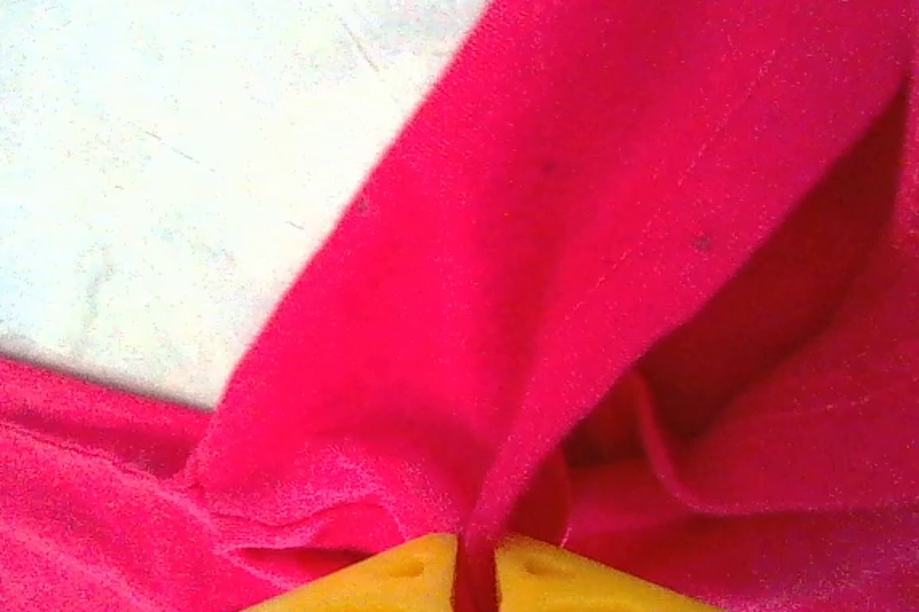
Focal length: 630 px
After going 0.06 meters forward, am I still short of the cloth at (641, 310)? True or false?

false

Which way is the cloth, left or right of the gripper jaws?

right

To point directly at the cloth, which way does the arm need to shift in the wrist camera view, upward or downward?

up

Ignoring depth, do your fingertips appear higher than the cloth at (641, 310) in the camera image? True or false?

false

